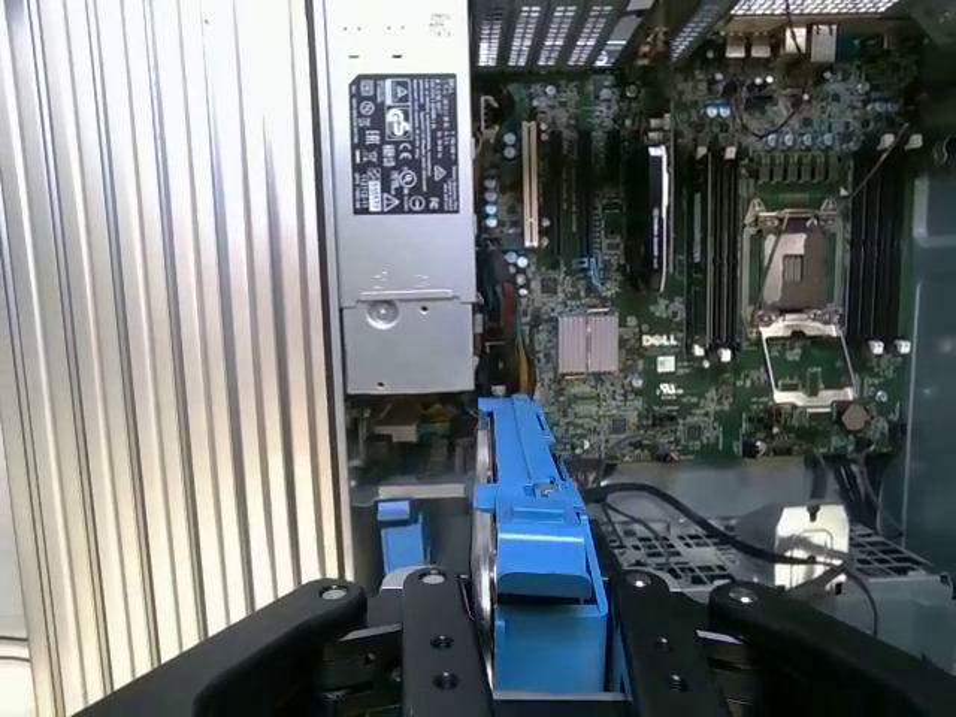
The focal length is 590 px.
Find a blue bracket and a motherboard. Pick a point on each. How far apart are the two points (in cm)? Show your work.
Blue bracket: pixel (548, 586), depth ≈ 10.9 cm
Motherboard: pixel (695, 223), depth ≈ 41.9 cm
Difference in the image plane ≈ 20.0 cm
Depth difference = 41.9 - 10.9 = 31.0 cm
Distance = √(difference in the image plane² + depth difference²) = √(20.0² + 31.0²) = 36.9 cm
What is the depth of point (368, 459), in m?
0.315
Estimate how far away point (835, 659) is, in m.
0.093
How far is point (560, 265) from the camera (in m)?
0.426
